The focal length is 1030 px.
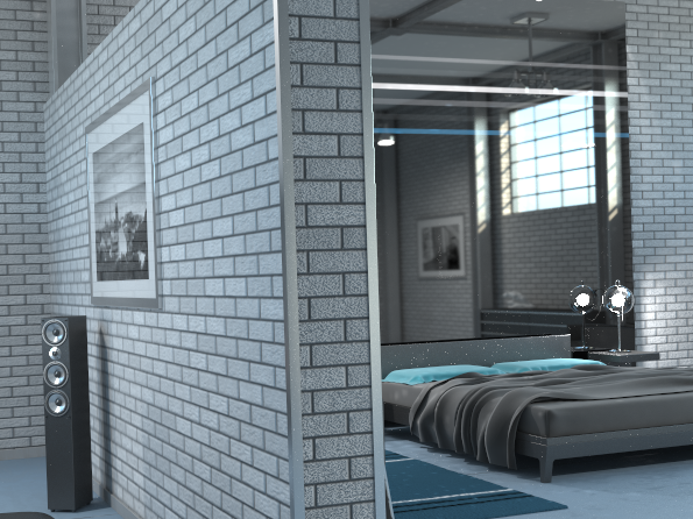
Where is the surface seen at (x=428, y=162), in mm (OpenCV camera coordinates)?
(643, -775, 8378)

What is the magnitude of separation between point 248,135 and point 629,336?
21.3 ft

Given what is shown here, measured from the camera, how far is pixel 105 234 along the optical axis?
540 centimetres

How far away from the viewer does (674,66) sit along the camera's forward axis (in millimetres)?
9659

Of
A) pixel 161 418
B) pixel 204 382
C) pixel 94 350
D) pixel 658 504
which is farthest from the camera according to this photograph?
pixel 94 350

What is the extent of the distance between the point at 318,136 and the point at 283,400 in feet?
2.71

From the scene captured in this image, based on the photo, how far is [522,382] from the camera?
6.91 meters

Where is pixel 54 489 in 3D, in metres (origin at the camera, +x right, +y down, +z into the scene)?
(-1.56, 1.23, 5.37)

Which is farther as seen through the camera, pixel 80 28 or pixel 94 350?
pixel 80 28

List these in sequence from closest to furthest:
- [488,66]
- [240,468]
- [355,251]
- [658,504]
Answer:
[355,251] < [240,468] < [658,504] < [488,66]

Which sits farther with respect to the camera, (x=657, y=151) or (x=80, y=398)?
(x=657, y=151)

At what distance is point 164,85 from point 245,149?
3.41 feet

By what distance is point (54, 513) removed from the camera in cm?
535

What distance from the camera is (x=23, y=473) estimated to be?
6528mm

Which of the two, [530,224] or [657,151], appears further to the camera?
[657,151]

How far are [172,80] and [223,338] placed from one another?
1165mm

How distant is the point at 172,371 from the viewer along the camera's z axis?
4334 mm

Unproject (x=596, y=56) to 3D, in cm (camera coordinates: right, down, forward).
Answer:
(212, -173, 911)

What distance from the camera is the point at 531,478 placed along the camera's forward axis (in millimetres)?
6092

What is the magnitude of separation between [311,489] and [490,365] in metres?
5.40

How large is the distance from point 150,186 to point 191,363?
894mm

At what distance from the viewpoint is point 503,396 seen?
6372 mm

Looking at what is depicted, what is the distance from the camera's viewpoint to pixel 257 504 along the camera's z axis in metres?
3.43
